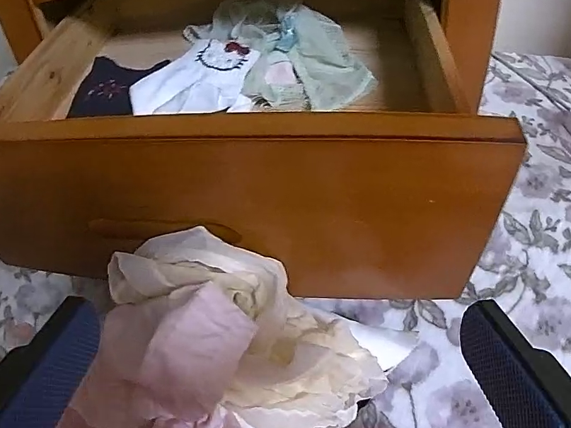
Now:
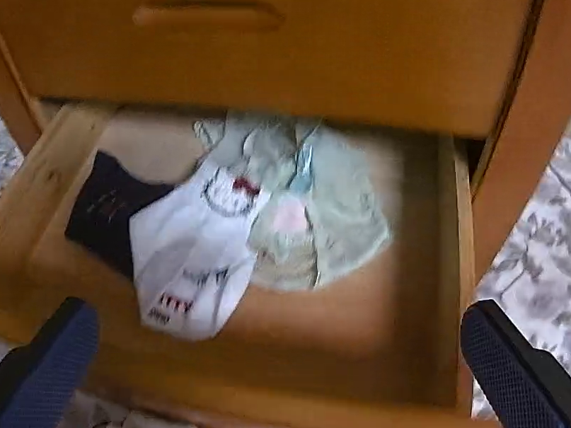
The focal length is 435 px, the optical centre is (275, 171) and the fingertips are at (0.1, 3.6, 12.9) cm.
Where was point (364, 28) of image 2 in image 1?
out of view
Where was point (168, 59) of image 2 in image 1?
out of view
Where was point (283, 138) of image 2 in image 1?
[266, 21]
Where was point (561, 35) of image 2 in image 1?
out of view
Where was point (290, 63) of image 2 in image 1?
out of view
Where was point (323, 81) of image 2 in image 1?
out of view
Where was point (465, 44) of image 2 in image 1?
out of view
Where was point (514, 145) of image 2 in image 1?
out of view
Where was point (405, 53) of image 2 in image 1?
out of view
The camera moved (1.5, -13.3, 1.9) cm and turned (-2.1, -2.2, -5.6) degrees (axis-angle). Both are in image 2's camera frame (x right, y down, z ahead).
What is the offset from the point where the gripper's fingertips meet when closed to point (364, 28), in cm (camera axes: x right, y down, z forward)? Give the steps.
In image 1: out of view, so can't triangulate
Depth by eye ≈ 23.7 cm
Right of the camera ≈ 5.1 cm
Down from the camera ≈ -8.2 cm
Offset = (right, down, depth) - fingertips = (5.1, -8.2, 23.7) - (0.1, 3.6, 12.9) = (5.0, -11.8, 10.8) cm
Would the fingertips close on that exact spot? no
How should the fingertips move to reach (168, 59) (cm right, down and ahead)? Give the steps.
In image 1: out of view, so can't triangulate
Depth by eye ≈ 28.5 cm
Right of the camera ≈ -7.4 cm
Down from the camera ≈ -7.7 cm
Offset = (right, down, depth) - fingertips = (-7.4, -7.7, 28.5) - (0.1, 3.6, 12.9) = (-7.5, -11.3, 15.6) cm
Would the fingertips close on that exact spot? no
